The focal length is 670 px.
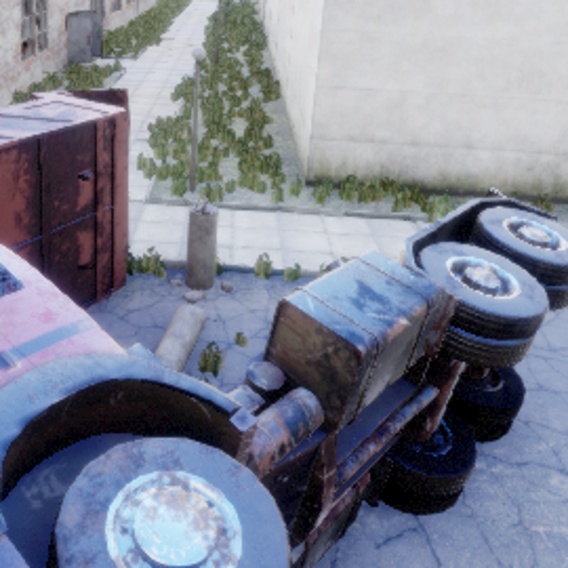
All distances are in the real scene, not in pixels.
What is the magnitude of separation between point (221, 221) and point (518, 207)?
7086 millimetres

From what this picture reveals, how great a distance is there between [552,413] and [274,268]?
4.94m

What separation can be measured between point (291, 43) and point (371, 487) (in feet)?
59.3

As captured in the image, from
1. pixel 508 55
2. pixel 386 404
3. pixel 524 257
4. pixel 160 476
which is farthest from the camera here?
pixel 508 55

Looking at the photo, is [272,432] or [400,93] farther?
[400,93]

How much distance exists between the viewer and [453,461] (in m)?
7.95

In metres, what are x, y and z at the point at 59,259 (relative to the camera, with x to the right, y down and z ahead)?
(-3.35, -0.39, 9.83)

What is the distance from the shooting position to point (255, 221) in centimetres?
1468

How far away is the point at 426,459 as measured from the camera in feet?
25.8

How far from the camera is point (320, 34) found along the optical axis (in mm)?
15146

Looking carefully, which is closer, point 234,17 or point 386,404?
point 386,404

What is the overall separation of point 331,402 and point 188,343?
4466 mm

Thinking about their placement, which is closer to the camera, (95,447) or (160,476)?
(160,476)

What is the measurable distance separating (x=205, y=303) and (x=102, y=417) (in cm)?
677

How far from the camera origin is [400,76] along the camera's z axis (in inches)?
620

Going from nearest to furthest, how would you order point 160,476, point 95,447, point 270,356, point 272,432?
point 160,476 → point 95,447 → point 272,432 → point 270,356

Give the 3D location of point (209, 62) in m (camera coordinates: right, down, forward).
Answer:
(-3.78, -11.23, 32.34)

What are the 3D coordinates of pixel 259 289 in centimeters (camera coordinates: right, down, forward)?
(-47, 1, 1204)

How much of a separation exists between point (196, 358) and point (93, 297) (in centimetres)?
217

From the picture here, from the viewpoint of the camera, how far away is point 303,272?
41.2ft

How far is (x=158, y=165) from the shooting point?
17016mm

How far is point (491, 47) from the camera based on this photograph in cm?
1557

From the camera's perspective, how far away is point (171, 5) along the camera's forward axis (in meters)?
56.7
